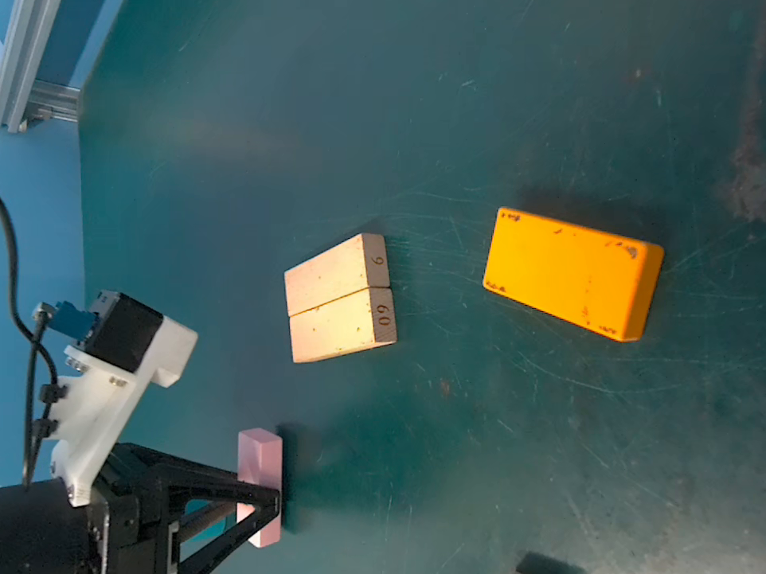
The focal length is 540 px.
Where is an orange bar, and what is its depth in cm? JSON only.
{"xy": [580, 273], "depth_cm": 17.0}
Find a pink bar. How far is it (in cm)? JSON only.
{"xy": [256, 442], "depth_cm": 32.3}
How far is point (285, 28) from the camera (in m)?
0.331
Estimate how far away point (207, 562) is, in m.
0.280
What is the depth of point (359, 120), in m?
0.277
